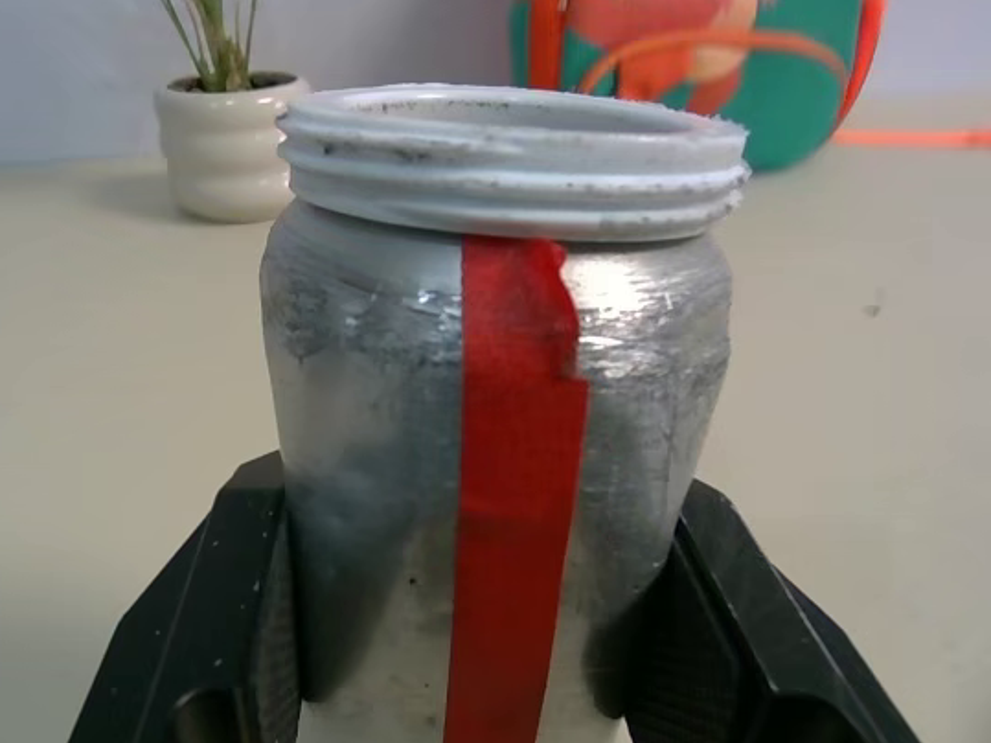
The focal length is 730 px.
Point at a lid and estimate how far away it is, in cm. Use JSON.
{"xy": [486, 160], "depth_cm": 5.6}
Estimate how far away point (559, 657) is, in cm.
6.7
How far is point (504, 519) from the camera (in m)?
0.060
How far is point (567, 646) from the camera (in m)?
0.067
